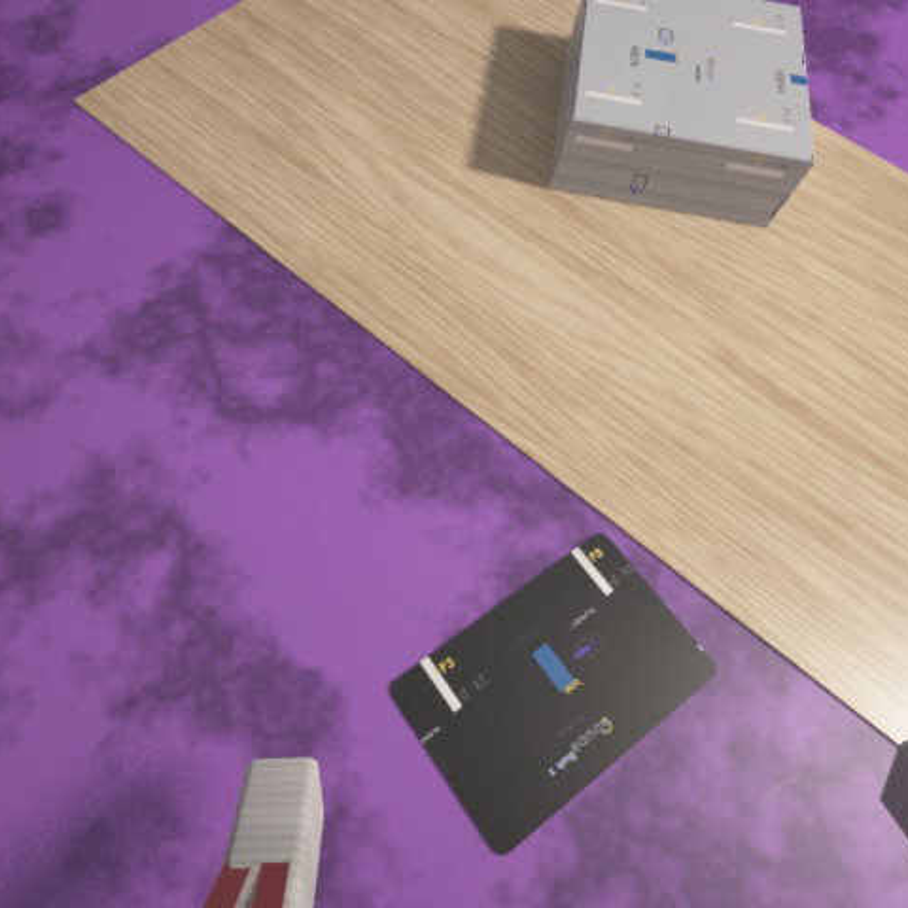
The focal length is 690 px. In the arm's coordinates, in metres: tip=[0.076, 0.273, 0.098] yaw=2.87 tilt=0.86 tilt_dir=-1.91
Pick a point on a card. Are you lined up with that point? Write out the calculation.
Card: at (551, 689)
Spot straight below the gripper: (478, 775)
Offset right in the image ≈ 0.024 m
Offset up in the image ≈ 0.022 m
Image right, in the arm's axes = (cos(yaw), sin(yaw)) = (cos(2.87), sin(2.87)) = (-0.963, 0.268)
Image up, in the arm's axes = (-sin(yaw), cos(yaw)) = (-0.268, -0.963)
Move = offset right × image right + offset up × image up = 0.024 × (-0.963, 0.268) + 0.022 × (-0.268, -0.963) = (-0.029, -0.015) m
Target = tip + move = (0.076, 0.273) + (-0.029, -0.015) = (0.047, 0.258) m
Distance to move = √((-0.029)² + (-0.015)²) = 0.033 m
Lined up (within 0.02 m)? 0.033 ≥ 0.02, so no
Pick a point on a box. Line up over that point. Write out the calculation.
Box: at (685, 106)
Spot straight below the gripper: (478, 775)
Offset right in the image ≈ 0.091 m
Offset up in the image ≈ 0.229 m
Image right, in the arm's axes = (cos(yaw), sin(yaw)) = (cos(2.87), sin(2.87)) = (-0.963, 0.268)
Image up, in the arm's axes = (-sin(yaw), cos(yaw)) = (-0.268, -0.963)
Move = offset right × image right + offset up × image up = 0.091 × (-0.963, 0.268) + 0.229 × (-0.268, -0.963) = (-0.149, -0.196) m
Target = tip + move = (0.076, 0.273) + (-0.149, -0.196) = (-0.073, 0.077) m
Distance to move = √((-0.149)² + (-0.196)²) = 0.246 m
Already lined up (within 0.02 m)? 0.246 ≥ 0.02, so no
